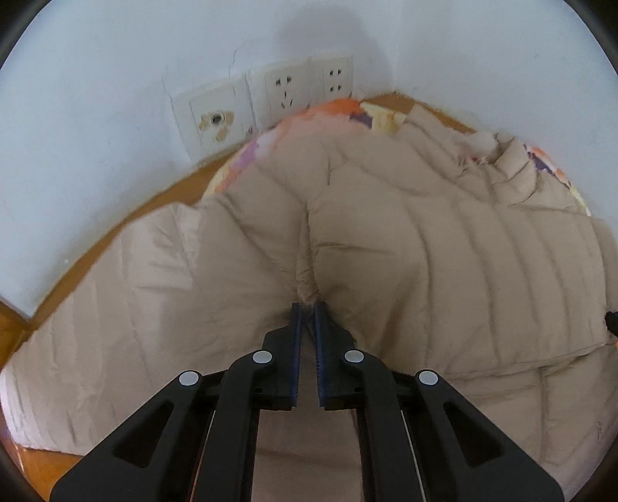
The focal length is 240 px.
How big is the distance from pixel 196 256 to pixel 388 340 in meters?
0.132

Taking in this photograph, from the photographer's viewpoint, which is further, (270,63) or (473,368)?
(270,63)

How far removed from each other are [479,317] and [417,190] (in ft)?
0.363

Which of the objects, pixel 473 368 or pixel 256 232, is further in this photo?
pixel 256 232

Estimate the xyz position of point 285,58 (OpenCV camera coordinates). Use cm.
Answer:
(-2.6, -24.6, 22.2)

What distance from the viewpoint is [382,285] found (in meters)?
0.129

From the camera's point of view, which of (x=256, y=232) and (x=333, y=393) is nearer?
(x=333, y=393)

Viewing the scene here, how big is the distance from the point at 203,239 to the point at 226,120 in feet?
0.543

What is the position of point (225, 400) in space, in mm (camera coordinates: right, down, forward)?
(-23, 42, 56)

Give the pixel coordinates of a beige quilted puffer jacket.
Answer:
(406,239)

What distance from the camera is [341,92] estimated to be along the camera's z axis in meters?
0.306

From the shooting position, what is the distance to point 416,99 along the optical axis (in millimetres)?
374

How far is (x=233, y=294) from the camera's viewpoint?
13.0cm

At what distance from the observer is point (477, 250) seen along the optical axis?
0.478 feet

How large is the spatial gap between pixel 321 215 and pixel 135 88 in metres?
0.228

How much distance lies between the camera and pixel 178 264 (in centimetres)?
15.2

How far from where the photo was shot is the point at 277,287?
130mm

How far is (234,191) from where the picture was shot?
182mm
